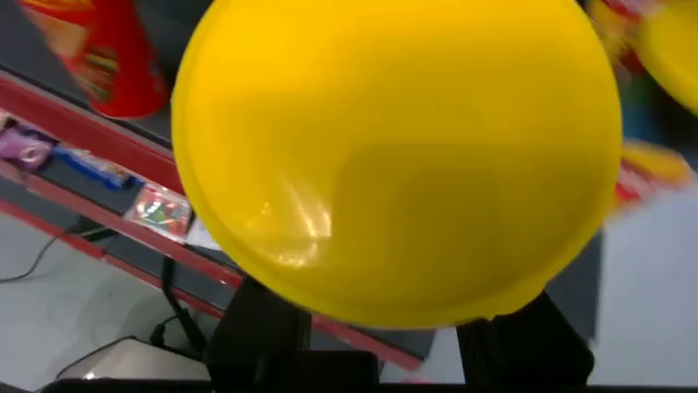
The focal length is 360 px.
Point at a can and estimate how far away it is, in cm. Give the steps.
Pixel: (93, 32)
Edges: (68, 70), (139, 20)
Span in the image = √((139 − 68)² + (70 − 20)²) = 87 px
Physical span ≈ 6.0 cm
Distance from the camera = focal length × physical span / span in the image = 360 × 6.0 / 87 = 24.8 cm
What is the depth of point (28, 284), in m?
1.088
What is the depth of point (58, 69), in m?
0.329
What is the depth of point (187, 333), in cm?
103.3
